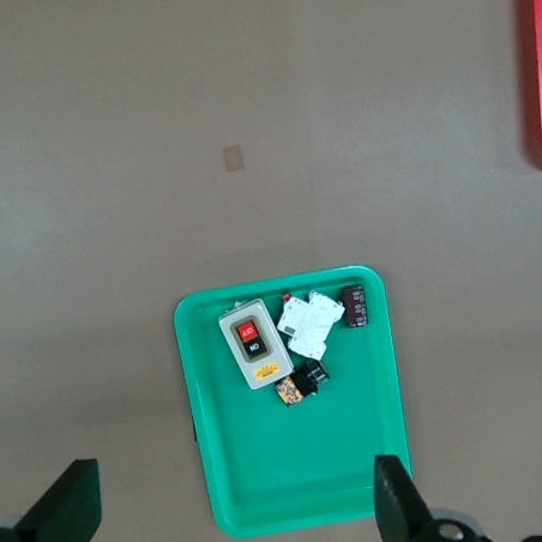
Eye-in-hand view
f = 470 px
> Along the viewing direction, how far away is the green tray? Answer in centimetres. Reply in plain English.
The depth is 62.8 centimetres.
> Verify: width of the green tray > 12 centimetres? (Y/N)
Y
